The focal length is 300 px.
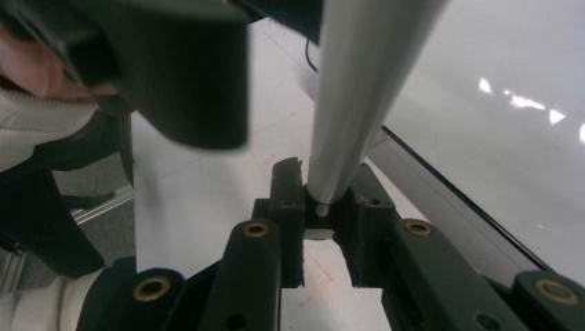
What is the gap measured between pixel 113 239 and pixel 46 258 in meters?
0.766

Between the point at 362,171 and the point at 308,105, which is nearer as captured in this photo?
the point at 362,171

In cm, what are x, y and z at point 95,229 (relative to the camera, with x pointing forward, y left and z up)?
(113.8, 74.9, -24.7)

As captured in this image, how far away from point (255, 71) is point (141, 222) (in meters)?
0.208

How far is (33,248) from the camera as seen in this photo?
386 millimetres

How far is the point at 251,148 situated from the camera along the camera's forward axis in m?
0.262

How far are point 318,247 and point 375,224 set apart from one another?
0.115 meters

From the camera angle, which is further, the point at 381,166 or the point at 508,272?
the point at 381,166

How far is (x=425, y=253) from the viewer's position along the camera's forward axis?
0.206ft

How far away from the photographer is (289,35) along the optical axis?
39.4cm

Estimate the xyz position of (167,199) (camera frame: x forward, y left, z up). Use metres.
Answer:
(0.243, 0.101, -0.028)

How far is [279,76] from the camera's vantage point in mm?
330

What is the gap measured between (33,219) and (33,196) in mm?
36

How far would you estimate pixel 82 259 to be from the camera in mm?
429

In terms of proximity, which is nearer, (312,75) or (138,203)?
(138,203)

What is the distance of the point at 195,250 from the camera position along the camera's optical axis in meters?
0.204

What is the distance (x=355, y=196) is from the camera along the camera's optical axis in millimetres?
81

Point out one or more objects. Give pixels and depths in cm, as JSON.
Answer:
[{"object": "slim white cylindrical marker pen", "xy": [359, 88], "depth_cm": 4.9}]
